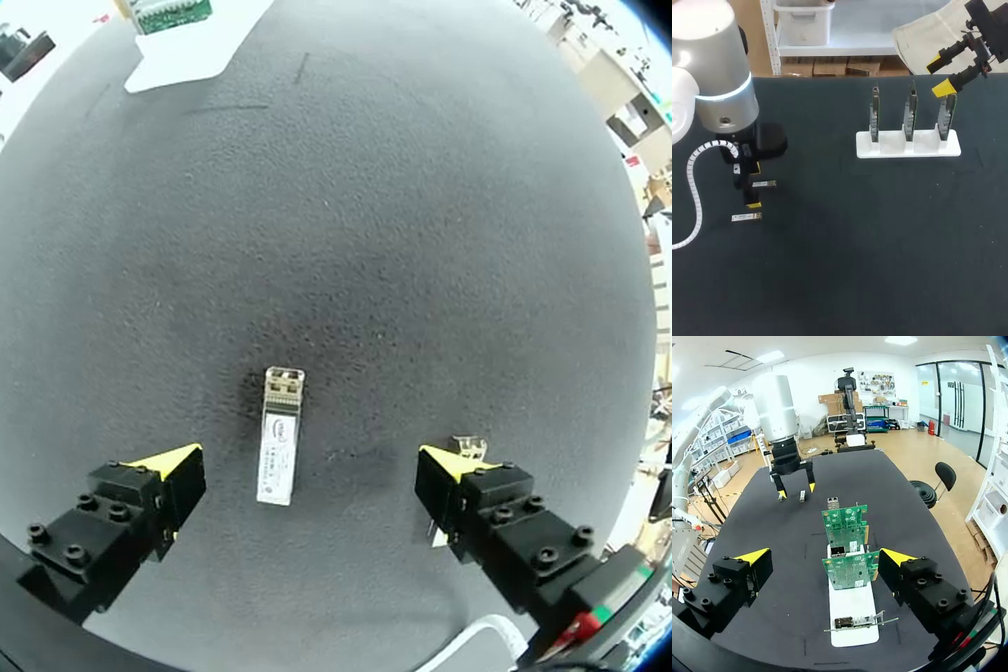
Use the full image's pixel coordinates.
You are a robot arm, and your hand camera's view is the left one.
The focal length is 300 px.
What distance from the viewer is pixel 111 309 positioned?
10.8 centimetres

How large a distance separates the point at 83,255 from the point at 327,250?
128 mm

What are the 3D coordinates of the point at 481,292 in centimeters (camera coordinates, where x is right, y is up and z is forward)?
(6.7, 2.0, 12.4)

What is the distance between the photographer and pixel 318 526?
10.9 cm

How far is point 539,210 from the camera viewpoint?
0.132 m

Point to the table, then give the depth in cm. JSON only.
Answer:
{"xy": [408, 210], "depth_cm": 12.4}

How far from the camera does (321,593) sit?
0.345 ft

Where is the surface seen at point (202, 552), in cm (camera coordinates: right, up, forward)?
(-6.1, -10.4, 10.2)

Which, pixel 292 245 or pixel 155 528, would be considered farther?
pixel 292 245

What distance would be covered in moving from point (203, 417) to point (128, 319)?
2.25 inches

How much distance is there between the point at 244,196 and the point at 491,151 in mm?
144

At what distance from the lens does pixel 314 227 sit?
11.9cm

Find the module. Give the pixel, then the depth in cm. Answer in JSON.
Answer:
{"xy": [279, 453], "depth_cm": 10.3}

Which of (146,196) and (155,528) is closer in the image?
(155,528)

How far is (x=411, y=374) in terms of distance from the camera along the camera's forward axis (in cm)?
11.8

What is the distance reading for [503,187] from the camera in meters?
0.131

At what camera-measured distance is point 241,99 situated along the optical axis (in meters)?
0.122

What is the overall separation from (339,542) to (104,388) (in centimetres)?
13.0
